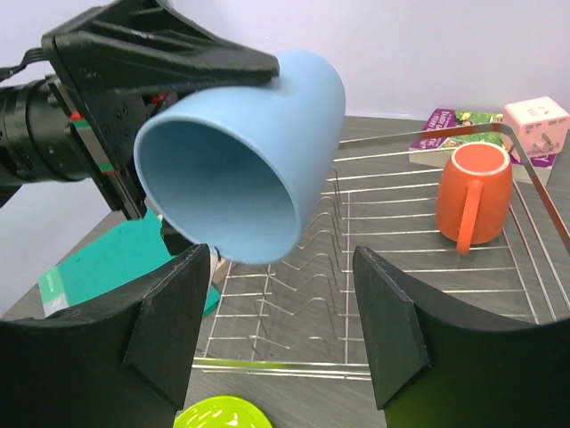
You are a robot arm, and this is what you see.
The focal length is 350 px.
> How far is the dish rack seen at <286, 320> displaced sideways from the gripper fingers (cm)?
Measured left/right from the fingertips, the dish rack seen at <286, 320> sits 0.2 centimetres right.
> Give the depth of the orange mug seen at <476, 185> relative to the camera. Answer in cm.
The orange mug seen at <476, 185> appears at a camera distance of 36.7 centimetres.
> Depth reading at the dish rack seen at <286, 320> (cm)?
The distance between the lens and the dish rack seen at <286, 320> is 45.6 centimetres.
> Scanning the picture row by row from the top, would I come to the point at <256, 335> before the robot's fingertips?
No.
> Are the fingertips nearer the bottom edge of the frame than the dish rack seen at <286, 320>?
No.
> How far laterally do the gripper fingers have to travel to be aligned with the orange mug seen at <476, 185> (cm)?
Measured sideways from the fingers, the position of the orange mug seen at <476, 185> is 20.3 centimetres right.
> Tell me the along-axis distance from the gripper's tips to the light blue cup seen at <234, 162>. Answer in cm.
Ignoring sideways offset, the light blue cup seen at <234, 162> is ahead of the fingertips along the tool axis by 6.2 centimetres.
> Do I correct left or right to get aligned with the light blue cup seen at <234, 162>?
The lateral correction needed for the light blue cup seen at <234, 162> is to the left.
